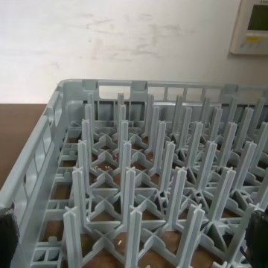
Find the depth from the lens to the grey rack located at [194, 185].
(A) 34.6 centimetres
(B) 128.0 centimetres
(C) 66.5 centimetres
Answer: A
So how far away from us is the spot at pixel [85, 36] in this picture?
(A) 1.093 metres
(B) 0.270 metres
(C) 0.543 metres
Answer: C
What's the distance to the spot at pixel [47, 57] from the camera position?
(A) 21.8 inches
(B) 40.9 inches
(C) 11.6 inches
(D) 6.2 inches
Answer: A
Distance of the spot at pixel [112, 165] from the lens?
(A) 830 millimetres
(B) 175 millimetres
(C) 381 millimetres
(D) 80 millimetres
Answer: C
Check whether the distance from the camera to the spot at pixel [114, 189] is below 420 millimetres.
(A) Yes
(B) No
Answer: A
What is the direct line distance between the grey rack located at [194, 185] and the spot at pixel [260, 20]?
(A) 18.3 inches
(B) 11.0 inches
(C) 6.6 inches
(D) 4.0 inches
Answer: A
